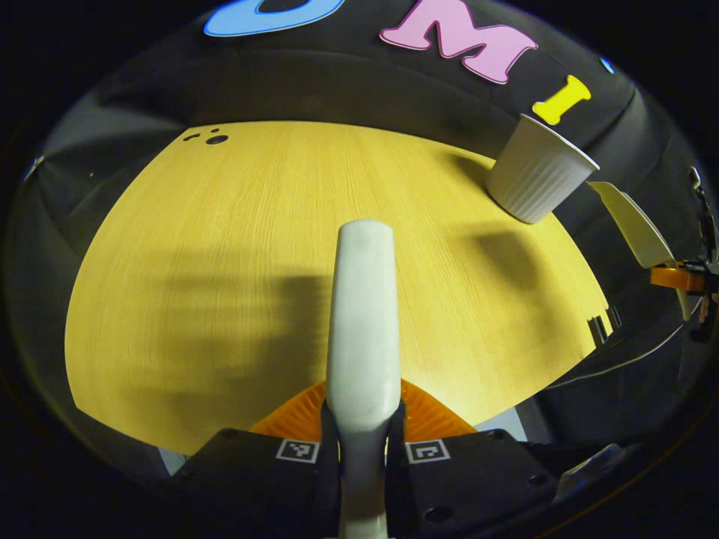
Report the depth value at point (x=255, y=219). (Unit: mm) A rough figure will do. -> 295 millimetres
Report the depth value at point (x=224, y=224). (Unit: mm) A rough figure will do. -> 279 millimetres
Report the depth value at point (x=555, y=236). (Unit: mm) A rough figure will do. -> 499 millimetres
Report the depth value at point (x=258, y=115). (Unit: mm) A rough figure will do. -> 478 millimetres
